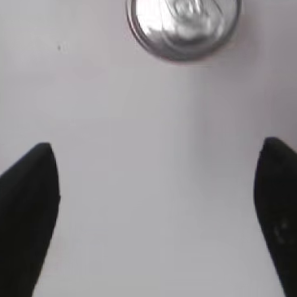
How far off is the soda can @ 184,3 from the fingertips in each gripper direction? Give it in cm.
1.4cm to the right; 3.4cm up; 8.5cm forward.
